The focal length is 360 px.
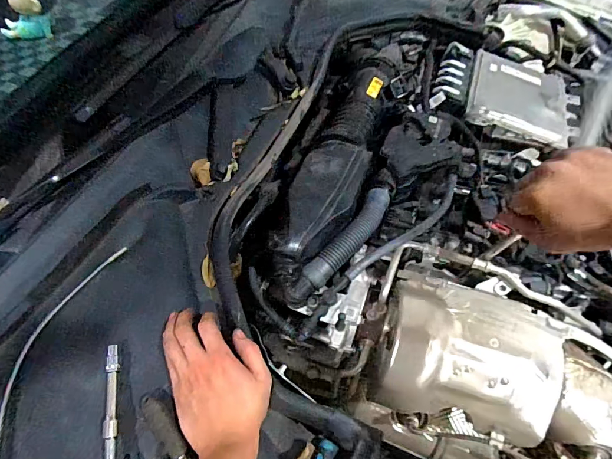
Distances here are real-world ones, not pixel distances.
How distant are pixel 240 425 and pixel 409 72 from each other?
0.656 m

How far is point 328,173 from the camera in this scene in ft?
1.740

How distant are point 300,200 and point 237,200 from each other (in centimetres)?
8.7

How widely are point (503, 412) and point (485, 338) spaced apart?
3.43 inches

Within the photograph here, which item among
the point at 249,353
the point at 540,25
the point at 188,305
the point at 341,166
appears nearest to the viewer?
the point at 249,353

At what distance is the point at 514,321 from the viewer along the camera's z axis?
19.27 inches

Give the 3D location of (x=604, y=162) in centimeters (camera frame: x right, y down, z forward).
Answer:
(24.4, -5.3, 34.0)

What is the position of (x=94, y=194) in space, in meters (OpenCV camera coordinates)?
(-0.298, -0.048, 0.483)

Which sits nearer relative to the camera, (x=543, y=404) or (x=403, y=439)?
(x=543, y=404)

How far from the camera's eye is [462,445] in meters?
0.552

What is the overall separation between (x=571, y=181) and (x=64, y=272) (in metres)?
0.530

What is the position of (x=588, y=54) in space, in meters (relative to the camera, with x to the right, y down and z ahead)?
(0.644, -0.400, 0.968)

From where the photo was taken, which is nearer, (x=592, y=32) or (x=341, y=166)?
(x=341, y=166)

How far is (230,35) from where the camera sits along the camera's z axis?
0.672 m

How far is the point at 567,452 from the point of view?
502 mm

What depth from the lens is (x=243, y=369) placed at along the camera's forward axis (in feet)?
1.157

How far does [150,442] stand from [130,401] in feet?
0.152

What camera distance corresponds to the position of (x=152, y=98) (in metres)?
0.558

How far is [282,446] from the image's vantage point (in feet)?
1.203

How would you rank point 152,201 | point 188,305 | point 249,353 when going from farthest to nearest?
point 152,201 → point 188,305 → point 249,353

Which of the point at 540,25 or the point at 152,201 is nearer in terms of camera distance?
the point at 152,201

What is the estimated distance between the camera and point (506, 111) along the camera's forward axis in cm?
67.3

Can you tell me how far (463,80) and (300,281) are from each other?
0.483 m
